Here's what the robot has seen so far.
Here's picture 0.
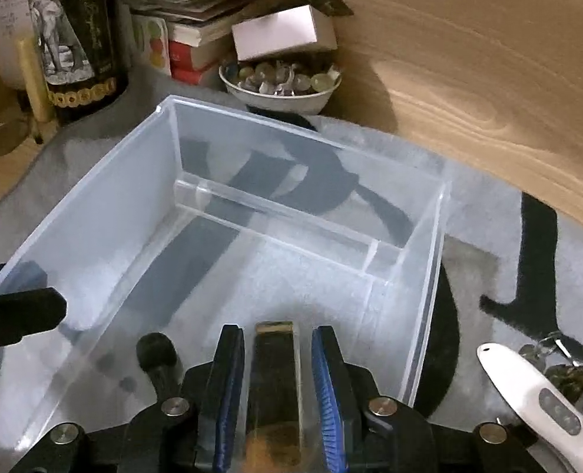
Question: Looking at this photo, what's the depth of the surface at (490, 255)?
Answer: Roughly 0.245m.

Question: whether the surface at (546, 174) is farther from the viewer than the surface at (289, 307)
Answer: Yes.

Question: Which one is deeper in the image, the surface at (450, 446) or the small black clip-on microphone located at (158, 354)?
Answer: The small black clip-on microphone located at (158, 354).

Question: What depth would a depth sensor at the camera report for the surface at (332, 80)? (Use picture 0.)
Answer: Roughly 0.291m.

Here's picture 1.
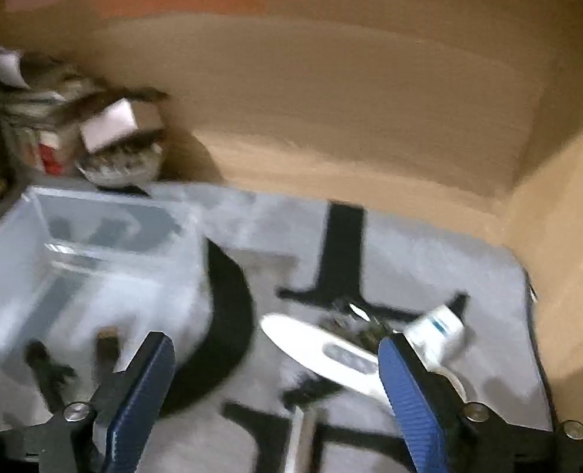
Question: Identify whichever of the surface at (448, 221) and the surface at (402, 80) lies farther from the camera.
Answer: The surface at (448, 221).

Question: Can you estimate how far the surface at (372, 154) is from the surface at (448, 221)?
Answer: Roughly 0.134m.

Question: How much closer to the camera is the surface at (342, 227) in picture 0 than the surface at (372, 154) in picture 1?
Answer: 0.187m.

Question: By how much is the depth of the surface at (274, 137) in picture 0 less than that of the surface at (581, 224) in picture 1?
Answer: 0.050m.

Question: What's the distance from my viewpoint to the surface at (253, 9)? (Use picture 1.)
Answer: Roughly 0.326m.

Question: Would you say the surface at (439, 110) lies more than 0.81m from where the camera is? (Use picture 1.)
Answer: No.

